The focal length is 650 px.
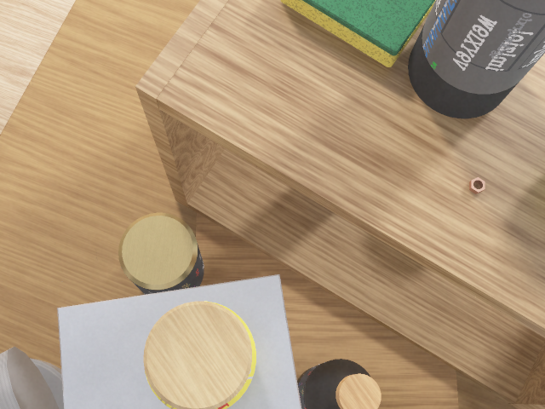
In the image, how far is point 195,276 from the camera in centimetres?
64.2

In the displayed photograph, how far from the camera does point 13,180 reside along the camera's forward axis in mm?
734

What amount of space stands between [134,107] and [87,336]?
36.6 cm

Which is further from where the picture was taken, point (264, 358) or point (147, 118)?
point (147, 118)

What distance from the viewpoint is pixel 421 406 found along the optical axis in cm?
68.1

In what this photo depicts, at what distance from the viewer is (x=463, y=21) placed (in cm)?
37.4

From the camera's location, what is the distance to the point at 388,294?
69.8 cm

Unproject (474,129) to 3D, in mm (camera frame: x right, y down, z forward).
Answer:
(145, -53, 465)

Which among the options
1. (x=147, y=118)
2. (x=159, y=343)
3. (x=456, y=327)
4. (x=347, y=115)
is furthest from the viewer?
(x=456, y=327)

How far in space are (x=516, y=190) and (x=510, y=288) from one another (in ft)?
0.229

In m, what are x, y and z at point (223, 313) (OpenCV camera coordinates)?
(-0.026, 0.059, 0.347)

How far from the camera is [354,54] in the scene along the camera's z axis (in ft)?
1.568

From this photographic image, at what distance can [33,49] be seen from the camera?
1.503m

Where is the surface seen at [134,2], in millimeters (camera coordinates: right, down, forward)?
(-171, -250, 804)

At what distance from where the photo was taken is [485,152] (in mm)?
460

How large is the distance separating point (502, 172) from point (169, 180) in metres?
0.337

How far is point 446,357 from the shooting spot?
26.83 inches

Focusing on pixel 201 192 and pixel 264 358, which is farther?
pixel 201 192

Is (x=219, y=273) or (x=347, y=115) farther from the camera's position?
(x=219, y=273)

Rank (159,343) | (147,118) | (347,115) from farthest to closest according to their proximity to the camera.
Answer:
(147,118) > (347,115) > (159,343)

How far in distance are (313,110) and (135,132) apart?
0.349 metres

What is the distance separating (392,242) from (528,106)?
14.4cm

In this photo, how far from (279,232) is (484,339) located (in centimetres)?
24.6
